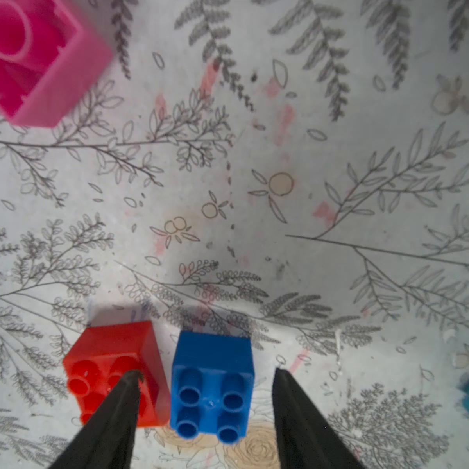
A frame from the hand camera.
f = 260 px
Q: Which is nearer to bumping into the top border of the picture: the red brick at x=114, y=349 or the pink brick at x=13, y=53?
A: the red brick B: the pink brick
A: B
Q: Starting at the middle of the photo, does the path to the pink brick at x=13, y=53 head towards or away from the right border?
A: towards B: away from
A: B
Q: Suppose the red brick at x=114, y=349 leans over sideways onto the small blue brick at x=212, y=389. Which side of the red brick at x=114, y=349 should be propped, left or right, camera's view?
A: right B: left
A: A
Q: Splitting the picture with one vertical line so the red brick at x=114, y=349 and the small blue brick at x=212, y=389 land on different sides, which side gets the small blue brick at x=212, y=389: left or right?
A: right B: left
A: A
